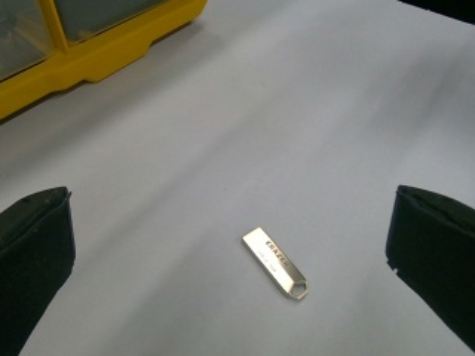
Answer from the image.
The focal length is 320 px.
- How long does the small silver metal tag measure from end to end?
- Somewhere around 0.038 m.
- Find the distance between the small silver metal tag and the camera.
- 0.155 m from the camera.
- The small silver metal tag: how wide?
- 0.012 m, roughly.
